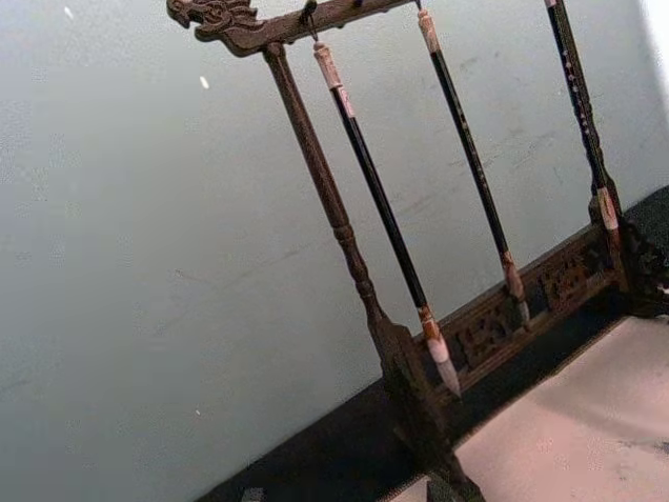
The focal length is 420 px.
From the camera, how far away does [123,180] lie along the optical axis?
0.350 metres

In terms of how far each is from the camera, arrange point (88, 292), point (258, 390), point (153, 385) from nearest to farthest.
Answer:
point (88, 292)
point (153, 385)
point (258, 390)

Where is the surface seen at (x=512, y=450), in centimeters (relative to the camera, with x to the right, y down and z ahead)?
(11.7, 13.1, 27.0)

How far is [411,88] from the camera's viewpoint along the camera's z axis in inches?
16.90

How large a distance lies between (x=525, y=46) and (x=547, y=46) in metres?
0.034

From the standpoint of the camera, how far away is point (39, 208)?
33.3 cm

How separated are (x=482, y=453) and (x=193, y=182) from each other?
314 mm

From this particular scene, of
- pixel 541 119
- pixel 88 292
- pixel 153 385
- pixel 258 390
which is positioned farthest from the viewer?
pixel 541 119

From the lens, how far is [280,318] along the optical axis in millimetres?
417

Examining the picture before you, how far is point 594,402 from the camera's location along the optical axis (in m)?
0.277

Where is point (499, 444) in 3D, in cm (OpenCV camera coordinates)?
(11.1, 13.1, 27.9)

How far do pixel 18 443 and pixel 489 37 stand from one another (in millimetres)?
604

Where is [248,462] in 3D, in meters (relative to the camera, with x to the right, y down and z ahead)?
(-0.088, 0.217, 0.425)

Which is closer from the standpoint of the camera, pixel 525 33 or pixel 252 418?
pixel 252 418

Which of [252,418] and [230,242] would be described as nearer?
[230,242]

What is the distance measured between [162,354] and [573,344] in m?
0.355

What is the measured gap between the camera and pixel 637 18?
524mm

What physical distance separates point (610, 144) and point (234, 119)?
1.591ft

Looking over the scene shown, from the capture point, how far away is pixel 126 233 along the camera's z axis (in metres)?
0.358

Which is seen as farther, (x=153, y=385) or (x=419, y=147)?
(x=419, y=147)

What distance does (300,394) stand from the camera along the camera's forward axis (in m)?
0.436

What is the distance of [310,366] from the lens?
43.6cm

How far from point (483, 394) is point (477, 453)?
5.2 centimetres
